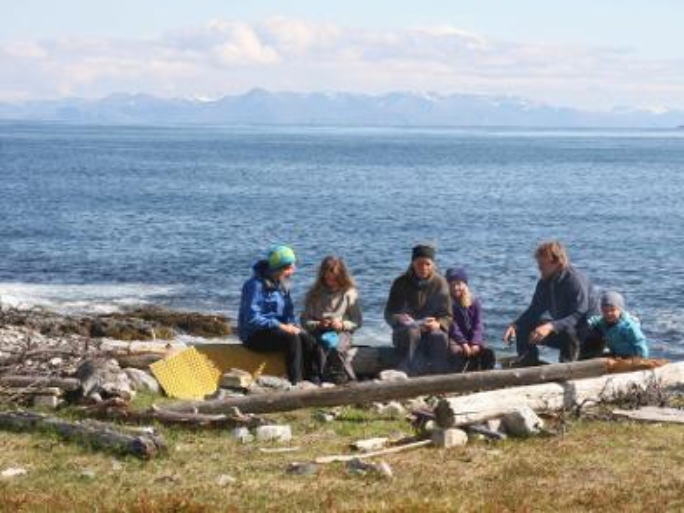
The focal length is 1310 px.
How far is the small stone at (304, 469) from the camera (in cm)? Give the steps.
Edge pixels: (286, 469), (318, 469)
Actual size ~ 29.2 cm
Size in pixels = 318 - 286 = 32 px
Depth = focal length * actual size / size in pixels = 1310 * 29.2 / 32 = 1195.4 cm
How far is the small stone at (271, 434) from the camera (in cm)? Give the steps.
Edge pixels: (254, 433), (292, 434)
Actual size ~ 38.4 cm
Size in pixels = sqrt((292 - 254)**2 + (434 - 433)**2) = 38 px
Depth = focal length * actual size / size in pixels = 1310 * 38.4 / 38 = 1323.8 cm
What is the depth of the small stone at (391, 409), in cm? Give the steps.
Edge pixels: (373, 410), (405, 408)
Actual size ~ 36.0 cm
Size in pixels = sqrt((405 - 373)**2 + (410 - 408)**2) = 32 px
Depth = focal length * actual size / size in pixels = 1310 * 36.0 / 32 = 1473.8 cm
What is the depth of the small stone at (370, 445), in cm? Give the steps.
Edge pixels: (350, 445), (389, 440)
Actual size ~ 38.6 cm
Size in pixels = sqrt((389 - 350)**2 + (445 - 440)**2) = 39 px
Depth = focal length * actual size / size in pixels = 1310 * 38.6 / 39 = 1296.6 cm
